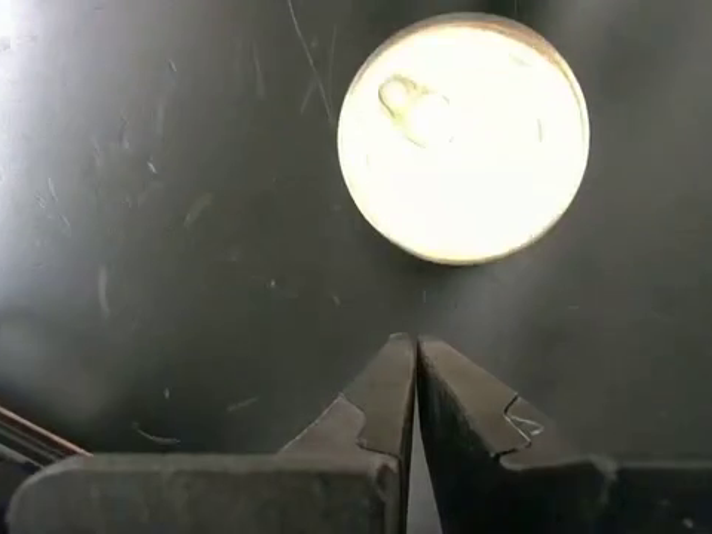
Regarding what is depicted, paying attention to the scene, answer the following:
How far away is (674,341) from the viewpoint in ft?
0.617

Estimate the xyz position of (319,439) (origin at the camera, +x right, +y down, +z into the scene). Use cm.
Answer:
(-0.5, 2.2, 6.1)

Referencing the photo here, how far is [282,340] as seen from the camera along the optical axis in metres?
0.214

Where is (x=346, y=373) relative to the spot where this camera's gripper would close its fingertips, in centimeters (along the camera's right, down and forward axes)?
(-1.8, 2.6, 10.0)

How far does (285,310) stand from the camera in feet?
0.702

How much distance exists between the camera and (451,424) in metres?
0.073

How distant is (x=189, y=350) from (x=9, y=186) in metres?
0.121

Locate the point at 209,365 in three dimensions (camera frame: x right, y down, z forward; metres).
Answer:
(-0.066, 0.045, 0.219)

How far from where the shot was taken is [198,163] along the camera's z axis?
0.727 feet

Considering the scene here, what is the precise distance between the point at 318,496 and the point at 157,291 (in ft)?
0.683

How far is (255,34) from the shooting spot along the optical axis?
0.218 metres

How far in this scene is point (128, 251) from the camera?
22.6 cm

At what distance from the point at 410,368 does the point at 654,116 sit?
0.173 meters

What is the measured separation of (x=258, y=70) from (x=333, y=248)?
8.7 cm

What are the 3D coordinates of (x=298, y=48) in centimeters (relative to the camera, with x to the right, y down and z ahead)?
(-2.5, -9.7, 21.5)

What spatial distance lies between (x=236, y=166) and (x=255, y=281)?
52 millimetres

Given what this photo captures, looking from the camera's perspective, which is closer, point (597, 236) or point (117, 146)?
point (597, 236)

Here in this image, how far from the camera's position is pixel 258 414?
0.705 feet

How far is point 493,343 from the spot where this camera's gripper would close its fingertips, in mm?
101

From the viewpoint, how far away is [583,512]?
3.7 cm

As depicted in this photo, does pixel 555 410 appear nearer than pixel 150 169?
Yes

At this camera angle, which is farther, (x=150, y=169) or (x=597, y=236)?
(x=150, y=169)

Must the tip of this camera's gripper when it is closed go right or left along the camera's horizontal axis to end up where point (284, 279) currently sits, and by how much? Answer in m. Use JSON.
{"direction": "left", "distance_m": 0.045}

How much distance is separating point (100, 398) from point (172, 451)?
0.142 feet

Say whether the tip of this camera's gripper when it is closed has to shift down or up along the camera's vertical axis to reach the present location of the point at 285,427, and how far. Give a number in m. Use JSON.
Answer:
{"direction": "down", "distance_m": 0.051}
